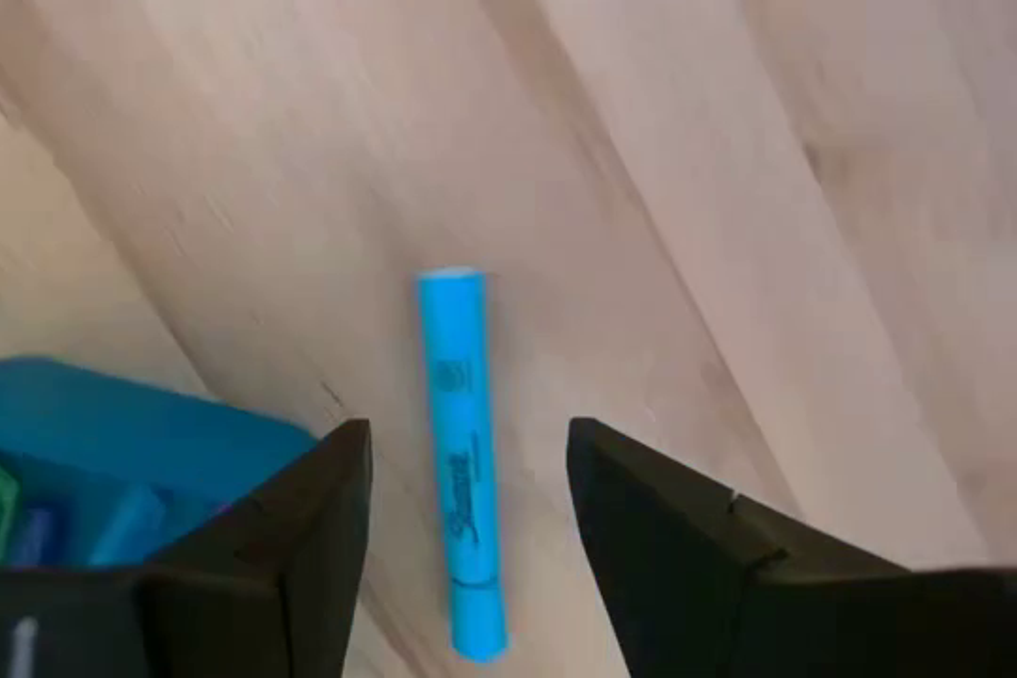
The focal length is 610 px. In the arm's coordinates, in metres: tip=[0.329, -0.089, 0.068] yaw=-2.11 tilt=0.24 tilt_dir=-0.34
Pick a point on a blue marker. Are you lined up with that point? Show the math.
Blue marker: at (449, 285)
Spot straight below the gripper: (467, 390)
Gap right in the image: about -0.004 m
Gap up in the image: about 0.029 m
Image right, in the arm's axes = (cos(yaw), sin(yaw)) = (cos(-2.11), sin(-2.11)) = (-0.513, -0.858)
Image up, in the arm's axes = (-sin(yaw), cos(yaw)) = (0.858, -0.513)
Move = gap right * image right + gap up * image up = -0.004 * (-0.513, -0.858) + 0.029 * (0.858, -0.513) = (0.027, -0.011) m
Goal = tip + move = (0.329, -0.089) + (0.027, -0.011) = (0.356, -0.100) m
Length of the move = sqrt(0.027^2 + (-0.011)^2) = 0.029 m
Lined up (within 0.02 m)? 0.029 >= 0.02, so no
